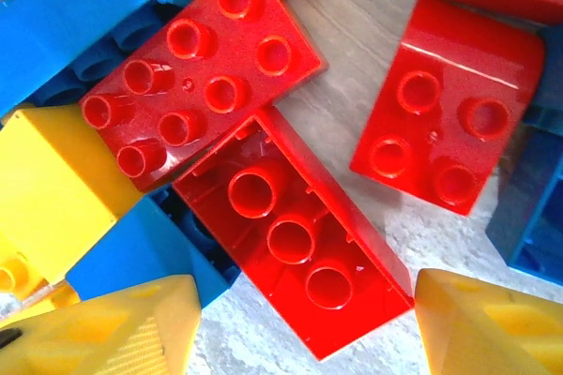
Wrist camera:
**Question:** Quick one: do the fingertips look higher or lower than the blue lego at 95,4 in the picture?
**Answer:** lower

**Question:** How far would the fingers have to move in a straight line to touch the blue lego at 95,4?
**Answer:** 3.4 inches

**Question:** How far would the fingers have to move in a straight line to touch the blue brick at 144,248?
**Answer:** 1.7 inches

